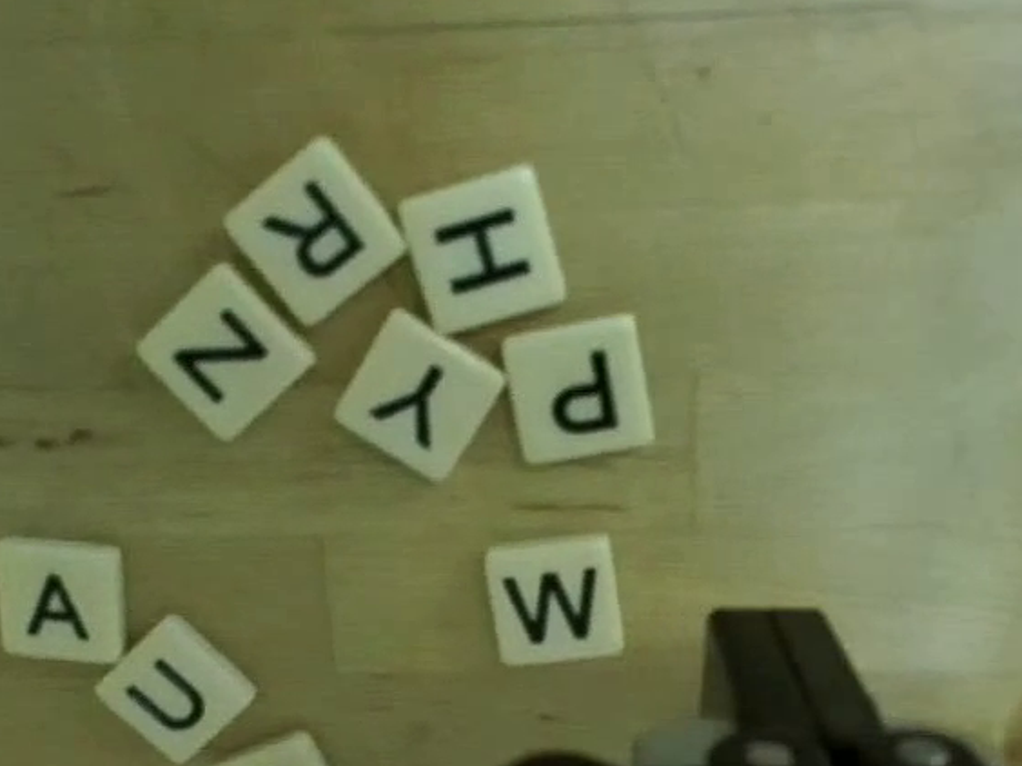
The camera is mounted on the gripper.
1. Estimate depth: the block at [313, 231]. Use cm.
18.0 cm
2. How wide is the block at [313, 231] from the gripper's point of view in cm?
1.9 cm
